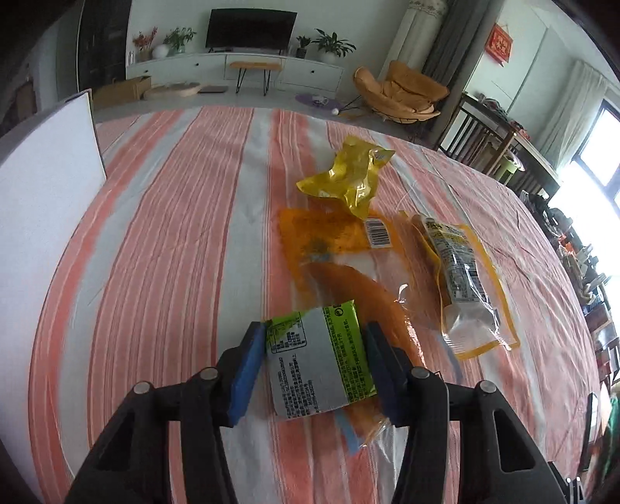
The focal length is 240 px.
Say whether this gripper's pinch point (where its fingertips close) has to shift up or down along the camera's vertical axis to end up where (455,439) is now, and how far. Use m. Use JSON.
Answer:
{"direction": "down", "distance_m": 0.079}

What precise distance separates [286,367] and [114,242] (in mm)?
146

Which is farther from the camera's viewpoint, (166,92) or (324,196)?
(166,92)

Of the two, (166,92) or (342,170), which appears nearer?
(342,170)

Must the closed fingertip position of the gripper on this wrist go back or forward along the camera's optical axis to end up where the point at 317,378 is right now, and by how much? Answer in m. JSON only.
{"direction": "back", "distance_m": 0.033}

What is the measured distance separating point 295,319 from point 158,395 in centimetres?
6.9

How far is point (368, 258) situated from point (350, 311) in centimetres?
6.5

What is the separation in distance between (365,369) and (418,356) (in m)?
0.036

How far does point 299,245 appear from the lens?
158 millimetres

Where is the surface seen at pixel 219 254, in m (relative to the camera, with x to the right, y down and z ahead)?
(-0.059, -0.007, 0.143)

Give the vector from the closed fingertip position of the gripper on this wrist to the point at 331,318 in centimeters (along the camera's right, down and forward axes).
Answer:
(0.9, -1.1, -2.2)

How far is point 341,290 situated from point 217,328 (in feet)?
0.237

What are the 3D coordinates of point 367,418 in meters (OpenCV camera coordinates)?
(0.027, 0.076, 0.100)

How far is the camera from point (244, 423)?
0.304 ft

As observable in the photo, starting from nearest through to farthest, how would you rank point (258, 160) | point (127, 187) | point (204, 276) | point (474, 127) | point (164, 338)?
point (164, 338) → point (204, 276) → point (127, 187) → point (258, 160) → point (474, 127)

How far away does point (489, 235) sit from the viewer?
10.12 inches

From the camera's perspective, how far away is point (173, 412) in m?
0.059

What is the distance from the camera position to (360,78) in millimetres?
1318

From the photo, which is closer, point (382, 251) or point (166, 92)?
point (382, 251)

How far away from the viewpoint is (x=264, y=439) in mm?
91

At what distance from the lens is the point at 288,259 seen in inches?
6.00

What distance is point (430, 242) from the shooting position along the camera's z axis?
17.3 cm

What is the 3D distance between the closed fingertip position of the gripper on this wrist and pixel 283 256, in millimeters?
50

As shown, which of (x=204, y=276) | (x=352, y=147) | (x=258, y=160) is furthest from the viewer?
(x=352, y=147)

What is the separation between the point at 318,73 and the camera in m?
1.816

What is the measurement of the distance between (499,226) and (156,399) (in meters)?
0.432

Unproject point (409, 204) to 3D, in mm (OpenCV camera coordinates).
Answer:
(102, -65, 232)
